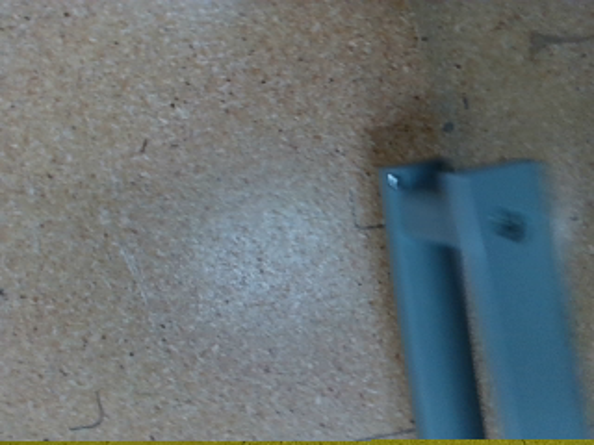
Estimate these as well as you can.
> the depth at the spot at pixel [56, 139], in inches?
about 8.2 inches
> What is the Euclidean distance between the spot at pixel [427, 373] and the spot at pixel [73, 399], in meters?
about 0.137 meters
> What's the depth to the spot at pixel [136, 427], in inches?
about 8.9 inches
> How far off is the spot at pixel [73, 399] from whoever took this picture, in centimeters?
about 22.4 centimeters
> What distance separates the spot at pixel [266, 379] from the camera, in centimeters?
about 22.6 centimeters
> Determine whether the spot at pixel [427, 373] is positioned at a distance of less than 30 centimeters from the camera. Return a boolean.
true
